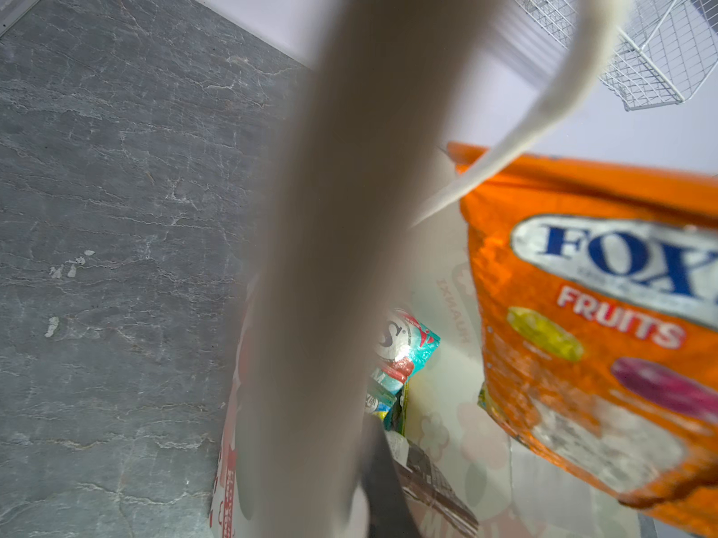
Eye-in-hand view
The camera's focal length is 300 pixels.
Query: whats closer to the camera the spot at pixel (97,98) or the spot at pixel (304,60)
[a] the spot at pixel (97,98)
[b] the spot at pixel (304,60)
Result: a
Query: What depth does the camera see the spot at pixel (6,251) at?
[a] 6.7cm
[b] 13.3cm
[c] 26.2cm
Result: c
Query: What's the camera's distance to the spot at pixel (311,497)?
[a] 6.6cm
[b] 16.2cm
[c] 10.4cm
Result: a
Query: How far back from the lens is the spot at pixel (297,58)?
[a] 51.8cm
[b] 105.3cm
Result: a
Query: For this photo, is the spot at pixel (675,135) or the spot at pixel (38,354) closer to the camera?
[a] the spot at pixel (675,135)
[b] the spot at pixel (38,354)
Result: b
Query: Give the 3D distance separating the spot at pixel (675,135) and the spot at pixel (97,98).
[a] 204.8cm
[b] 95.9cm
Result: b
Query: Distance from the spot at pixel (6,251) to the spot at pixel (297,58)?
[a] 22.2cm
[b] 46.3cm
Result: b
